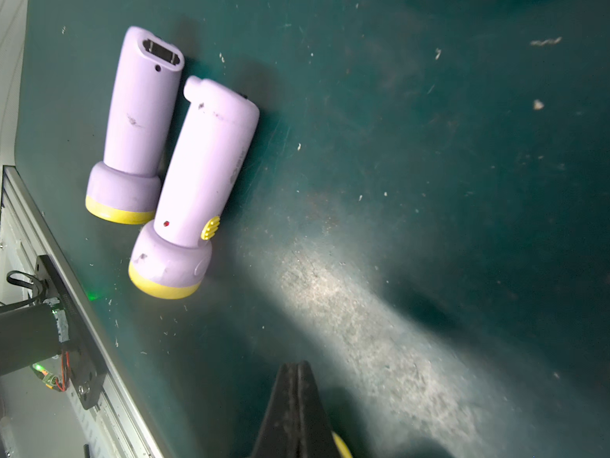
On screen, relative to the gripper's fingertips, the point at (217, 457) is lower.
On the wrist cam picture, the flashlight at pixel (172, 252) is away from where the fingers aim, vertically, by 6 millimetres up.
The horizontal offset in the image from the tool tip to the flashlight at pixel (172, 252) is 72 millimetres left.
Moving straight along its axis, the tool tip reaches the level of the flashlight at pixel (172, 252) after 70 millimetres.
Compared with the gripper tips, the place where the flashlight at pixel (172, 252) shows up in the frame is higher.
